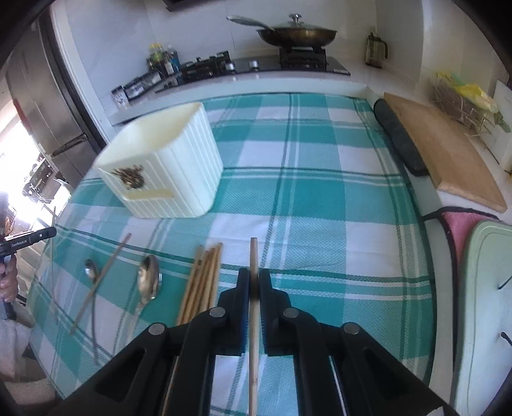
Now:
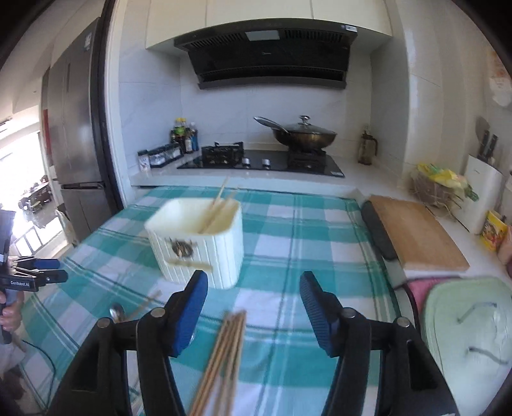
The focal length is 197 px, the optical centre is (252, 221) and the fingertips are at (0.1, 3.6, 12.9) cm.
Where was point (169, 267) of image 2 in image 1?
[131, 203]
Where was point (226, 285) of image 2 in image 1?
[197, 212]
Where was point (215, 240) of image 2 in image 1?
[161, 158]
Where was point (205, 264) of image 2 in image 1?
[163, 190]
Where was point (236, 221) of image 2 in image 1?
[194, 128]
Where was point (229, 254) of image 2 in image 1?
[188, 171]
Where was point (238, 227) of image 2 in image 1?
[205, 135]
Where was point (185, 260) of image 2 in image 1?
[141, 190]
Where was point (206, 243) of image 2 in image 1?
[152, 163]
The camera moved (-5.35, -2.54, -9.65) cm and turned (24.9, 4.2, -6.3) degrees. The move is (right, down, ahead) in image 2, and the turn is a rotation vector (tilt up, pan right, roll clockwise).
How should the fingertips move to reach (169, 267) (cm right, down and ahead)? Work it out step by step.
Same point in image 1: (131, 203)
Lens distortion: too large to triangulate
Estimated depth ~ 33.7 cm
Right of the camera ~ -15.6 cm
Down from the camera ~ 8.6 cm
From the fingertips = (right, down, depth) - fingertips = (-15.6, 8.6, 33.7) - (0.1, 3.6, 12.9) = (-15.7, 5.0, 20.8) cm
Between the fingers? no
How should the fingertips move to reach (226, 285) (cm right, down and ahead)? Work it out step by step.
Same point in image 1: (197, 212)
Lens distortion: small
With the camera's turn undone = (197, 212) rotated by (-24.9, -4.2, 6.3) degrees = (173, 295)
Disparity in x = 173 - 226 = -53 px
Pixels from centre = 173 - 252 = -79 px
Depth = (focal length * move right - pixels from centre * move ahead) / disparity = (197 * (-5.35) - (-79) * (-9.65)) / (-53) = (-1053.95 - 762.35) / (-53) = -1816.3 / (-53) = 34.3 cm
Right of the camera ~ -4.8 cm
Down from the camera ~ 11.7 cm
From the fingertips = (right, down, depth) - fingertips = (-4.8, 11.7, 34.3) - (0.1, 3.6, 12.9) = (-4.9, 8.1, 21.4) cm
Between the fingers? no
